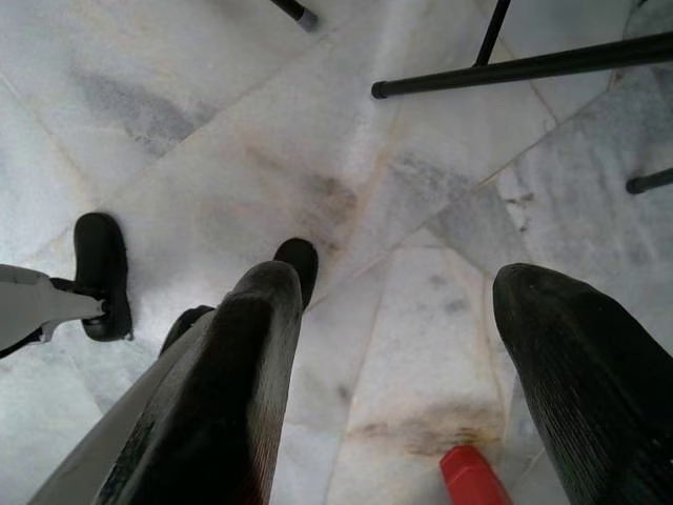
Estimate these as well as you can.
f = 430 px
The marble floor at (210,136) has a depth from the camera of 63.7 centimetres.
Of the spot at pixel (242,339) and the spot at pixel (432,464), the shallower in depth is the spot at pixel (242,339).
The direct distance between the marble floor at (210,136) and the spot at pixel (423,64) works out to 33.9 centimetres.
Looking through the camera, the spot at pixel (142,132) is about 63.5 centimetres away.
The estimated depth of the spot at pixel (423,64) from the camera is 63.7 centimetres.
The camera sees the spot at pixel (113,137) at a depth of 63.5 centimetres.
